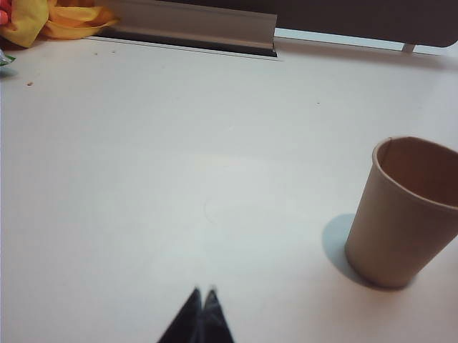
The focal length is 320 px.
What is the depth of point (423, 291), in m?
0.245
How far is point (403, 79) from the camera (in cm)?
60.2
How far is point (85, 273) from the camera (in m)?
0.226
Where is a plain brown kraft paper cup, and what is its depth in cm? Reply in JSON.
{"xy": [405, 213], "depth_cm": 19.3}
